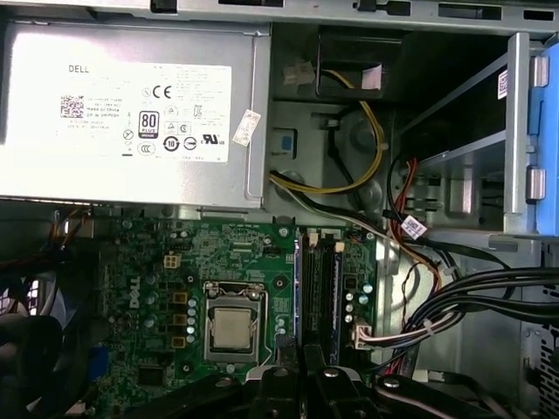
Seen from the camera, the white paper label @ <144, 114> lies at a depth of 15cm.
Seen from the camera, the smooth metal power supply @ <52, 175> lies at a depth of 15cm.
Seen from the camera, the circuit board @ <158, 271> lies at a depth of 29cm.
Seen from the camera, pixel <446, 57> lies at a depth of 18cm.
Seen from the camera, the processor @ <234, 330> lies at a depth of 29cm.
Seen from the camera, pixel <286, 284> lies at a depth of 29cm.
